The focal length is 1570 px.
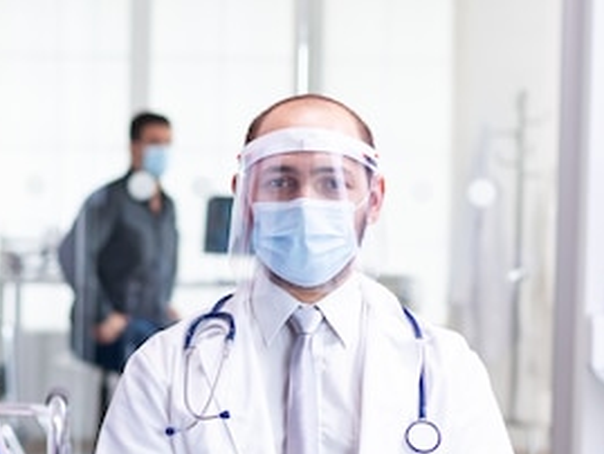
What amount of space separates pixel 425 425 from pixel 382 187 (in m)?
0.35

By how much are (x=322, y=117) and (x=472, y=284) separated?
2789mm

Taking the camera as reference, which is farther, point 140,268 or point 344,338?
point 140,268

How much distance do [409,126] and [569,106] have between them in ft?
1.62

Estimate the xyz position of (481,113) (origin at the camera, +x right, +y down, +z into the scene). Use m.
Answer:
(0.56, -0.35, 4.88)

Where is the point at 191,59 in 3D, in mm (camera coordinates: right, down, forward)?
(-345, -524, 4971)

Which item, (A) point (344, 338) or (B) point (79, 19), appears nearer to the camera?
(A) point (344, 338)

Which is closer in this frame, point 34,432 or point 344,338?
point 344,338

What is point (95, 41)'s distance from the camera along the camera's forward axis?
497 centimetres

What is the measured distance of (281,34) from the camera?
4.96 meters

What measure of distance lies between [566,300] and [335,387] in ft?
9.15

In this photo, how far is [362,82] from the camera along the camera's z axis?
194 inches

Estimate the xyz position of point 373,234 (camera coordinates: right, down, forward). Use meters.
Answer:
(0.10, 0.01, 2.25)

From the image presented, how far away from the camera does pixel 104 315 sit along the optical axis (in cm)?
495

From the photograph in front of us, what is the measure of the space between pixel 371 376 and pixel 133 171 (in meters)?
2.93

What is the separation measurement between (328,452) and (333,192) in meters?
0.35

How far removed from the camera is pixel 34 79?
4972 millimetres

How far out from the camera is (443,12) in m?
4.88

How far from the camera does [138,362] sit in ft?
7.12

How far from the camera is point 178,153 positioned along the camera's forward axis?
16.3 ft

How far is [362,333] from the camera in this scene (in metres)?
2.20
